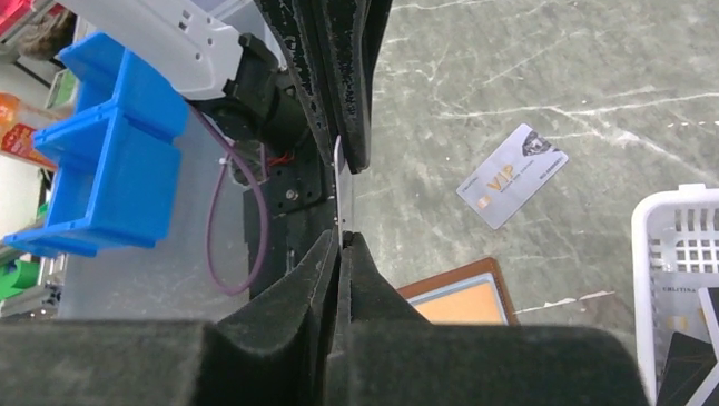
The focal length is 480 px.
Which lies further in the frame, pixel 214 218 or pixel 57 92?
pixel 57 92

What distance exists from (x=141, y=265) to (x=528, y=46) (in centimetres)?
54.4

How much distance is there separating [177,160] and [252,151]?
0.469 feet

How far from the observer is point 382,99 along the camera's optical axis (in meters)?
0.52

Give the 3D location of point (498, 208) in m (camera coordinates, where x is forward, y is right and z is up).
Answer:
(0.415, 0.119, -0.005)

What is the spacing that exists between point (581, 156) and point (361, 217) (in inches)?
8.30

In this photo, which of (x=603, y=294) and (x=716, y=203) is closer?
(x=716, y=203)

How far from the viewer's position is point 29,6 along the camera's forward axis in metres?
1.19

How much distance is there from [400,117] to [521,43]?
13.7 cm

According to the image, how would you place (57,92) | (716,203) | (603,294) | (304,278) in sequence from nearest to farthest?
(304,278) < (716,203) < (603,294) < (57,92)

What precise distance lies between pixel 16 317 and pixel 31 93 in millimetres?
2466

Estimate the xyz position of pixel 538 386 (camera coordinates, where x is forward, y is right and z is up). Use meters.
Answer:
(0.031, 0.011, -0.012)

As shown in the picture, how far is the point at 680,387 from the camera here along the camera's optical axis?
0.937 ft

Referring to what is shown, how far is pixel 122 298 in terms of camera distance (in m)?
0.65

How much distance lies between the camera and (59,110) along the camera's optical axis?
0.82 metres

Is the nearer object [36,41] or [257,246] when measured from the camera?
[257,246]

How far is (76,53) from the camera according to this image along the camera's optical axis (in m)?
0.72

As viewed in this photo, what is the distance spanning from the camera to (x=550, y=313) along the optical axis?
369 mm

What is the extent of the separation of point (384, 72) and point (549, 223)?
0.25m

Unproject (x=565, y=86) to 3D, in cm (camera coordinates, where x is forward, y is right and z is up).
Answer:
(41.4, 18.0, 10.2)

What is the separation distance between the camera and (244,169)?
1.606 ft

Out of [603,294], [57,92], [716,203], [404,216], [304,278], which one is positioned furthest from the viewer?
[57,92]

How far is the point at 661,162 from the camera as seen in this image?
35.8 cm
